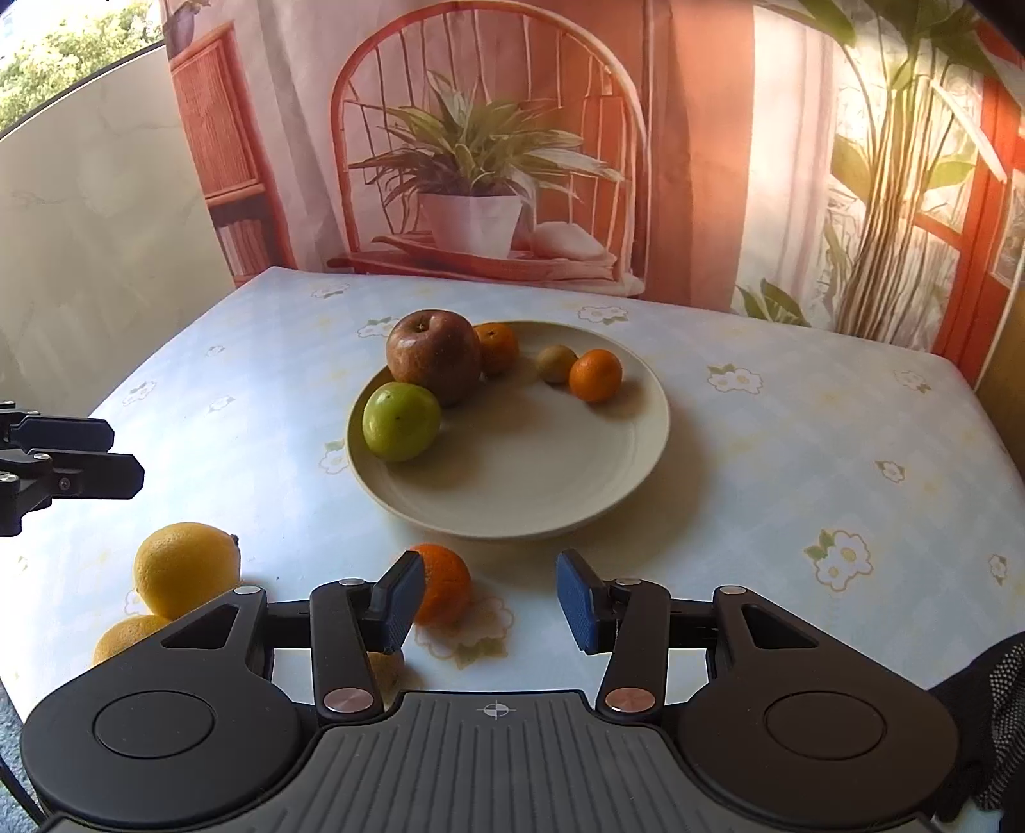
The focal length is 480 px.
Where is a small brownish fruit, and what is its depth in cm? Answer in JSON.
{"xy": [556, 362], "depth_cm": 32.0}
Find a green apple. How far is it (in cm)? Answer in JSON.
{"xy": [401, 421], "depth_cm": 26.7}
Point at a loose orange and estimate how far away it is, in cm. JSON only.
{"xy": [442, 584], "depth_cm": 20.2}
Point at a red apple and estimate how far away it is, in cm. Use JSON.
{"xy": [433, 354], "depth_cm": 28.8}
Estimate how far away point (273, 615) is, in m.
0.08
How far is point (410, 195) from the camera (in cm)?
55.5
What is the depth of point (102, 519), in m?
0.29
